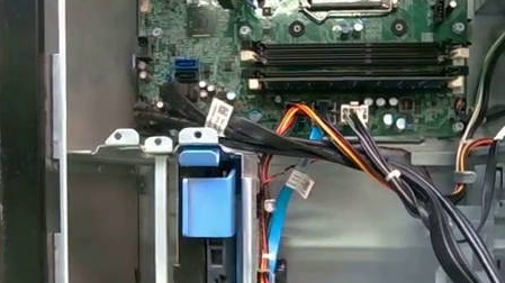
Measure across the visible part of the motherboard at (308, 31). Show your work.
Actual size: about 24.2 cm
Opposite edges: (138, 31), (466, 31)
Size in the image = 466 - 138 = 328 px
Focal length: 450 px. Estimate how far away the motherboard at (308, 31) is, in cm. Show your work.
Depth = focal length * actual size / size in the image = 450 * 24.2 / 328 = 33.2 cm
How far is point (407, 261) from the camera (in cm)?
34.8
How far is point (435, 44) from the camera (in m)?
0.318
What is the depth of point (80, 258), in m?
0.246
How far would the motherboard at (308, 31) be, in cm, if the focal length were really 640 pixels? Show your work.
Depth = focal length * actual size / size in the image = 640 * 24.2 / 328 = 47.2 cm
